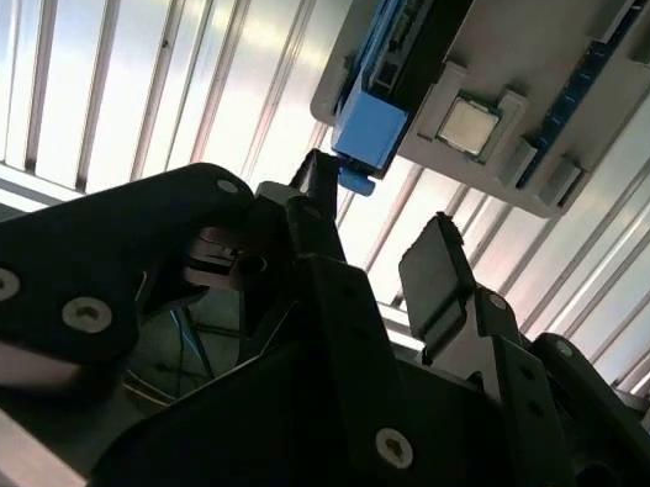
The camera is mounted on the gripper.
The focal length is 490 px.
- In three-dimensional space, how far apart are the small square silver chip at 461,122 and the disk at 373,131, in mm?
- Estimated: 163 millimeters.
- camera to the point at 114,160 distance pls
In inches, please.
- That's 15.1 inches.
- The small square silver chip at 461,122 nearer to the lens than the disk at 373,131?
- No
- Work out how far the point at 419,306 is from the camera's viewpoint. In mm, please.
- About 134 millimeters from the camera.
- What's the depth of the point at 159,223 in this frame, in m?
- Close to 0.089 meters.
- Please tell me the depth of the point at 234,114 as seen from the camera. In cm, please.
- Its depth is about 36.1 centimeters.
